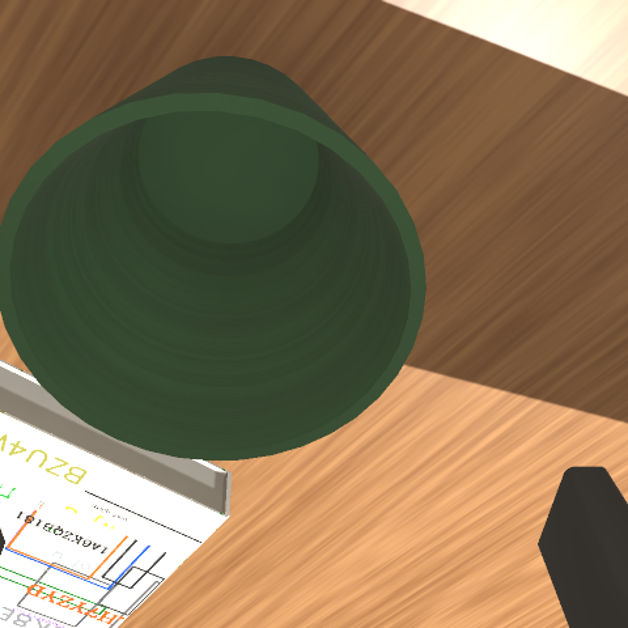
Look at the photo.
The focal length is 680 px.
[INFO] end effector to the book at [29, 454] axial: 3.5 inches
[INFO] side offset from the gripper to the book at [29, 454]: Left by 3.4 inches
[INFO] the cup at [211, 268] horizontal offset from tool tip: Left by 0.7 inches
[INFO] the spot at [321, 76] left/right of gripper: Right
[INFO] the spot at [351, 370] lateral offset from jaws: Right by 0.7 inches
